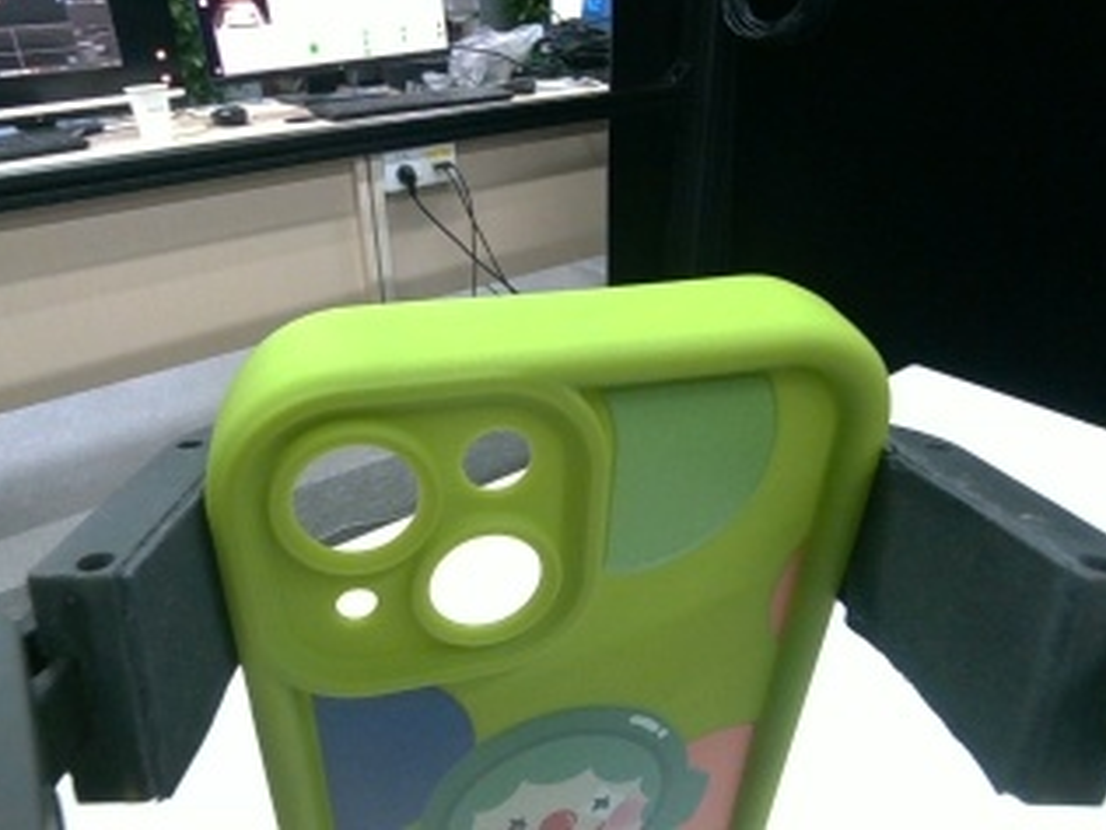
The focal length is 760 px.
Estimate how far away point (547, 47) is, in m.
1.979
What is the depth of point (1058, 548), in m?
0.068
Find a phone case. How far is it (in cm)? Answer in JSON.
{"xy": [575, 705], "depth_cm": 9.5}
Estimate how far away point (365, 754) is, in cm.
9.2
